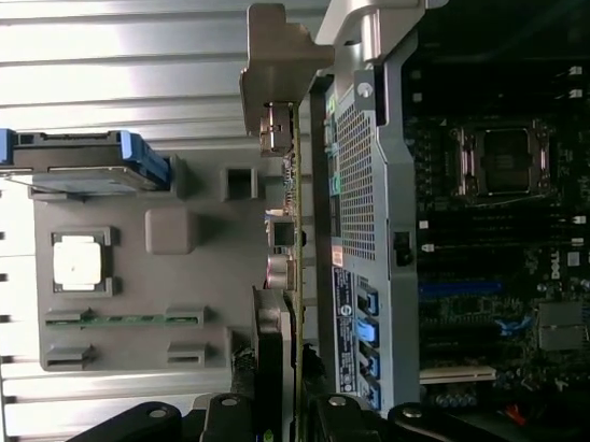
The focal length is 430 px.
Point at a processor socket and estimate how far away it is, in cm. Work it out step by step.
Location: (505, 156)
Edges: (458, 162), (548, 157)
Span in the image = √((548 - 458)² + (162 - 157)²) = 90 px
Real span ≈ 8.6 cm
Distance from the camera = focal length · real span / span in the image = 430 · 8.6 / 90 = 41.1 cm
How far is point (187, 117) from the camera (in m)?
0.40
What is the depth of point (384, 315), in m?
0.25
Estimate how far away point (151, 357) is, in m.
0.40
